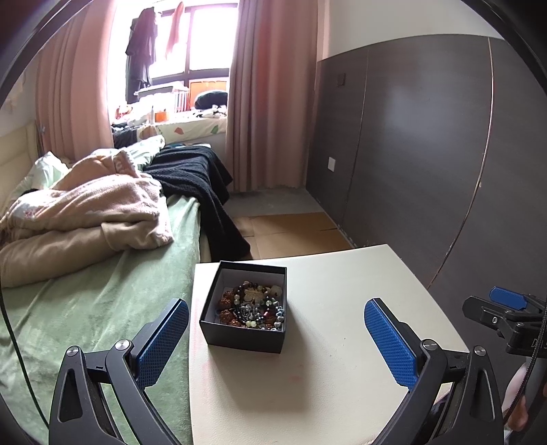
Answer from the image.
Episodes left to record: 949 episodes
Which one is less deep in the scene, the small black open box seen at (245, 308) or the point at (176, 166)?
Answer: The small black open box seen at (245, 308).
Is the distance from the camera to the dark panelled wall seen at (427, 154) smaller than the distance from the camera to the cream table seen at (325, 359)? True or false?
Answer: False.
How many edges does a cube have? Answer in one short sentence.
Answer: A cube has 12 edges.
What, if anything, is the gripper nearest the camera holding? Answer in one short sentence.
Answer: It isn't holding anything.
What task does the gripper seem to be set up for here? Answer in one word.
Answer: Picking
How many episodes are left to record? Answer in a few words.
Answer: 949 episodes
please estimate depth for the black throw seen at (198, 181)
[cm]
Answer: 70.7 cm.
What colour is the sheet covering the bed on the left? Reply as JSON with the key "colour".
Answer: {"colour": "green"}
